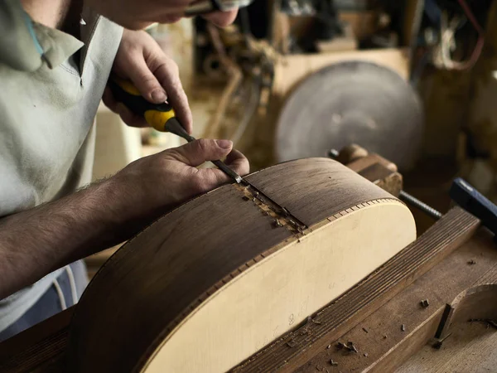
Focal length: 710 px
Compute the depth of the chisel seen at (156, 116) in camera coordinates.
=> 84.4 cm
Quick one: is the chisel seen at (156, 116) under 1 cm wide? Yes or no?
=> no
